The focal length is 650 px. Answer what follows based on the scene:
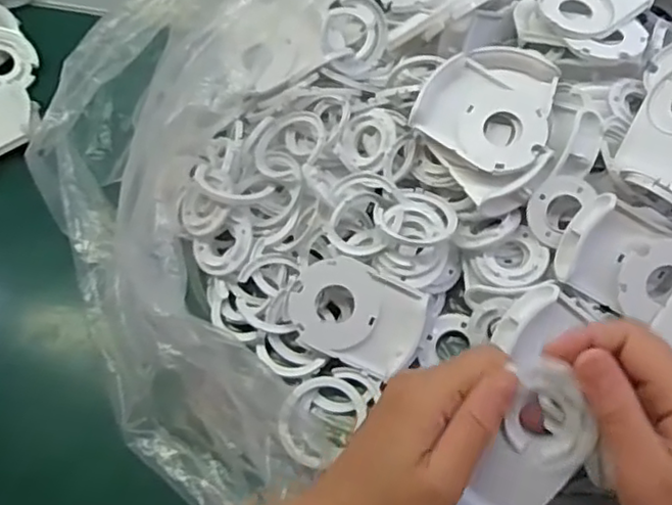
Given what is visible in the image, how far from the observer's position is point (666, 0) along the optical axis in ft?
1.544

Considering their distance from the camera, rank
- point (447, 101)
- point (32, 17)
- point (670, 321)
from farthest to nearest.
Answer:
1. point (32, 17)
2. point (447, 101)
3. point (670, 321)

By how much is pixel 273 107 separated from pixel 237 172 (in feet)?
0.160

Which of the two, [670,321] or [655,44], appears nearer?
[670,321]

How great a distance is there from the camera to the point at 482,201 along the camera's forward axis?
377 mm

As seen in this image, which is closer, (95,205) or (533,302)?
(533,302)

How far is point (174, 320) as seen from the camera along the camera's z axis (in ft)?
1.235

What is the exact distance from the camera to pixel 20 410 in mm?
426

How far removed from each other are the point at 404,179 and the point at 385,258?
56mm

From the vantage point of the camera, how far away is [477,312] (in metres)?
0.384

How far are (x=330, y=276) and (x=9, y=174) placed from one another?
28.0cm

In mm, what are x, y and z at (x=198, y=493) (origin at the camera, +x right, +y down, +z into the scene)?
(-71, 129, 366)

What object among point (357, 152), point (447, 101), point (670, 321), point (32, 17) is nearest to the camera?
point (670, 321)

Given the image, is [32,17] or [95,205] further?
[32,17]

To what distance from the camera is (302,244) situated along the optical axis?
41.6 cm

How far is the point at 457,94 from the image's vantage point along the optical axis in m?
0.391

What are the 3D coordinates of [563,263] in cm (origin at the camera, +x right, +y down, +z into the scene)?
(13.6, 0.6, 36.8)

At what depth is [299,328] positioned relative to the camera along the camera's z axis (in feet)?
1.293

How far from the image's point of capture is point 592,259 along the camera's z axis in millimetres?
372

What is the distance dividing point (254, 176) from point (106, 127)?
102 millimetres

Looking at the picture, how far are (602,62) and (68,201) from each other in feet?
1.163

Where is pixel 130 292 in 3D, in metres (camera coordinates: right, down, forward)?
(-0.114, 0.022, 0.393)

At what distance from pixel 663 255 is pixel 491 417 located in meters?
0.158
